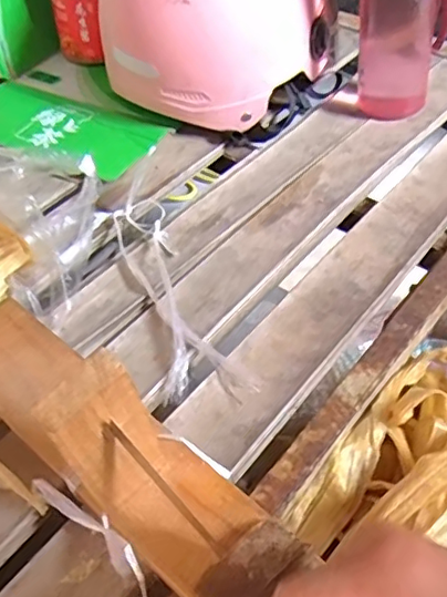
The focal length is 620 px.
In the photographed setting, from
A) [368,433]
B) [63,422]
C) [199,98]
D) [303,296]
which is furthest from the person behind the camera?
[199,98]

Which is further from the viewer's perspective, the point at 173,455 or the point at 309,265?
the point at 309,265

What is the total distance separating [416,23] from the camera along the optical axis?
1.831 ft

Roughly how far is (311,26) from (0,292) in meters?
0.374

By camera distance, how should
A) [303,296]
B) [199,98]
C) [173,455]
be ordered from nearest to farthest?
[173,455]
[303,296]
[199,98]

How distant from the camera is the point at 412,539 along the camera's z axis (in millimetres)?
223

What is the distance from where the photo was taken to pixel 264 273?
47.8cm

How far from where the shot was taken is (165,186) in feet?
1.862

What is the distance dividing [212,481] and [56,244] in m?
0.207

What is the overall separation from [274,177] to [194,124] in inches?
3.85

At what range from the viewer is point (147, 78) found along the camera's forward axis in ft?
1.883

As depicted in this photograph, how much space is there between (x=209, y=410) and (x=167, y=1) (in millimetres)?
345

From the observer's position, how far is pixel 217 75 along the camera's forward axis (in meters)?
0.564

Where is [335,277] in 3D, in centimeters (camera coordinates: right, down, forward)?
(8.6, -1.6, 47.3)

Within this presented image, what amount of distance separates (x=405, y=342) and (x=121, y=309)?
0.680ft

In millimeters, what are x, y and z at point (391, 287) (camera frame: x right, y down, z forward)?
(127, -8, 467)

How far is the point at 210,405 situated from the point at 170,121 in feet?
1.056

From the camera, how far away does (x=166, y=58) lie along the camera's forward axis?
551 mm

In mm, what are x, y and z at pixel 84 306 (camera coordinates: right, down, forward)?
(-104, 6, 469)

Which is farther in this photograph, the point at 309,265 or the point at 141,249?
the point at 309,265

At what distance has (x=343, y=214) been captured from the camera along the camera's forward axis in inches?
20.76

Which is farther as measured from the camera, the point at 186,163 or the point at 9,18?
the point at 9,18

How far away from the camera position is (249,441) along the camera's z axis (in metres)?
0.388
